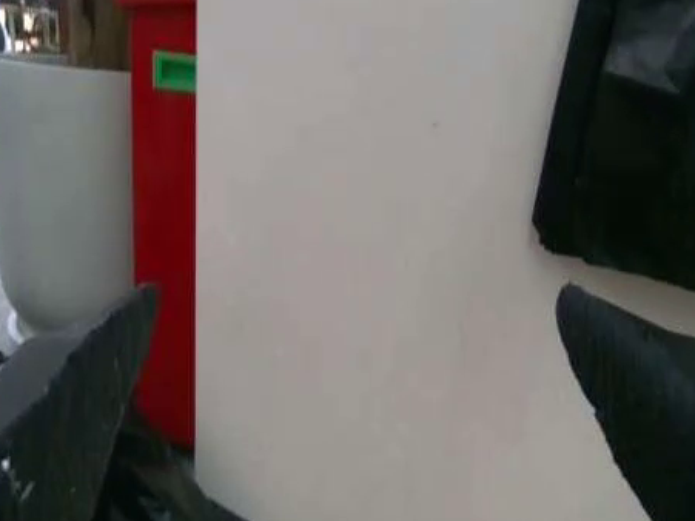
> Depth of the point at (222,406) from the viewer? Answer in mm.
649mm
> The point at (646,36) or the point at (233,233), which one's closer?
the point at (646,36)
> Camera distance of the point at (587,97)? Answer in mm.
499mm
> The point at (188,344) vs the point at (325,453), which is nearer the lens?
the point at (325,453)
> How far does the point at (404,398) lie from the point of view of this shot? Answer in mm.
608mm
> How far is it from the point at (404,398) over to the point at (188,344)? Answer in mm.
363mm
